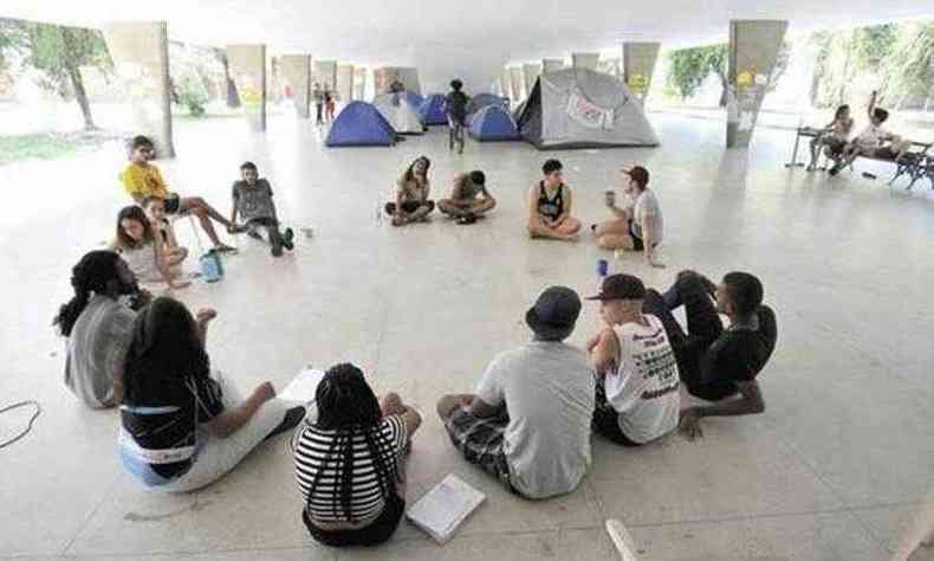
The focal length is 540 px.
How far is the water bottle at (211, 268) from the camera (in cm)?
452.3
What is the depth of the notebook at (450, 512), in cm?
213.9
